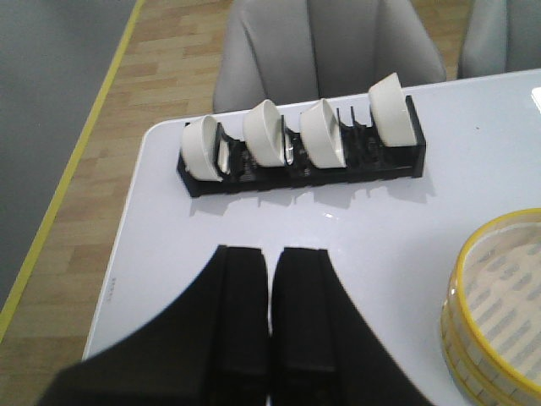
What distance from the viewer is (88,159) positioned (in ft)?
6.953

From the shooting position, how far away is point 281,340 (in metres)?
0.080

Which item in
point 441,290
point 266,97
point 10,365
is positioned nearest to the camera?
point 441,290

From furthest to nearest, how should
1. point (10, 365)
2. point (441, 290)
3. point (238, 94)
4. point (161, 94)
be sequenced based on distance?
1. point (161, 94)
2. point (10, 365)
3. point (238, 94)
4. point (441, 290)

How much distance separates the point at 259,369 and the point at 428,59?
874 mm

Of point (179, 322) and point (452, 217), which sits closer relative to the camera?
point (179, 322)

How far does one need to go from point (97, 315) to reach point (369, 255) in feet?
1.362

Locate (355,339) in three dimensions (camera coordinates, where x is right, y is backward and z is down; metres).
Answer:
(0.016, -0.080, 0.030)

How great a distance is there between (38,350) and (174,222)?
1.138m

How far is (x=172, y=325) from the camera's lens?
0.257 feet

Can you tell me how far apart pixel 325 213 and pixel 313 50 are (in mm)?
447

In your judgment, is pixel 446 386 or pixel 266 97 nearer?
pixel 446 386

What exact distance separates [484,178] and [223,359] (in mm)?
692

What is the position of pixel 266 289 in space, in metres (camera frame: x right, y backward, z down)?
(-0.001, -0.098, 0.025)

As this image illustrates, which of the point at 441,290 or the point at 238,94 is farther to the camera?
the point at 238,94

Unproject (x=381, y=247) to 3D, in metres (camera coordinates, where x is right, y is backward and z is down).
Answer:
(0.165, -0.621, 0.095)

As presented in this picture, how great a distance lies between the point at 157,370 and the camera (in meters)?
0.066

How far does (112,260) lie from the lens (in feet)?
2.248

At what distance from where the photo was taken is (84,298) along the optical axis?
5.217 feet

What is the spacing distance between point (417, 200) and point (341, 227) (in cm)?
12.9

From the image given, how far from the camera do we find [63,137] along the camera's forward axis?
2100mm

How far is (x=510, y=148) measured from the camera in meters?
0.699

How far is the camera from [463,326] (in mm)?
414
